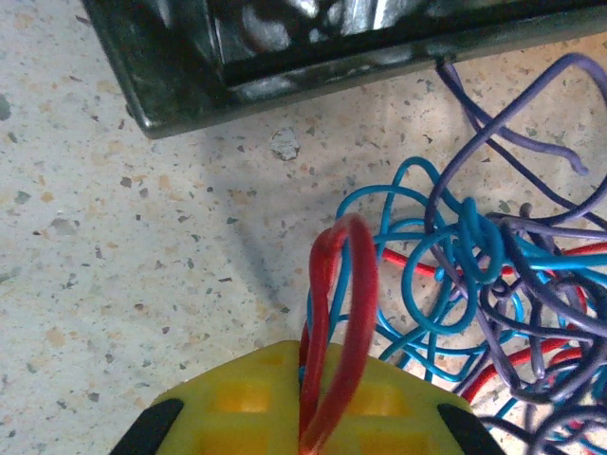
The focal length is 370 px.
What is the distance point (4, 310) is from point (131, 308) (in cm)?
2.6

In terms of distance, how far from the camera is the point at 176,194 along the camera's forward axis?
9.0 cm

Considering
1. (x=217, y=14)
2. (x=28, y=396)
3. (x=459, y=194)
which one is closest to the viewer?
(x=217, y=14)

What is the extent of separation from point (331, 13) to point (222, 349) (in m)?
0.08

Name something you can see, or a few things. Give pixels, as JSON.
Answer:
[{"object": "blue strands", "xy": [471, 232]}]

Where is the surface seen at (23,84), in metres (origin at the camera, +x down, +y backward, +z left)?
(-0.031, -0.081, 0.062)

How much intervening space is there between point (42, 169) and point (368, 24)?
7.6 centimetres

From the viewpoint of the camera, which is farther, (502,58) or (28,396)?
(502,58)

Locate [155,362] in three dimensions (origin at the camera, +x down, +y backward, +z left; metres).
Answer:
(0.033, -0.090, 0.036)

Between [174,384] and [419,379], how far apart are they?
0.06 metres

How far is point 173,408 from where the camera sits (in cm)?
6.2

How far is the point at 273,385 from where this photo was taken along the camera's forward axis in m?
0.07

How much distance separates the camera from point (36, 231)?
8.2cm

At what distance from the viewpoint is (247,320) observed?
0.10 metres

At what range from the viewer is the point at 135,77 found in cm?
5.3

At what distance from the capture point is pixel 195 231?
0.09m

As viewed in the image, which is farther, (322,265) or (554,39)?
(554,39)

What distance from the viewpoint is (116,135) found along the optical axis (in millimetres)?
86
